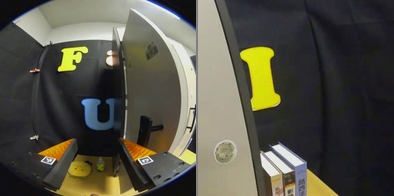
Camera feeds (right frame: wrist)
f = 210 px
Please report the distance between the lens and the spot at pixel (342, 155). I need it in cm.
103.7 cm
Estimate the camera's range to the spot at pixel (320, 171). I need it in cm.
114.3 cm
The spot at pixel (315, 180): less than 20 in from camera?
no
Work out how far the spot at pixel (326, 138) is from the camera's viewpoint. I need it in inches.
43.5 in
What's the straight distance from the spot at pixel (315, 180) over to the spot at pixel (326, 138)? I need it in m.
0.354 m
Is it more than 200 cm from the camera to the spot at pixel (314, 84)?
no
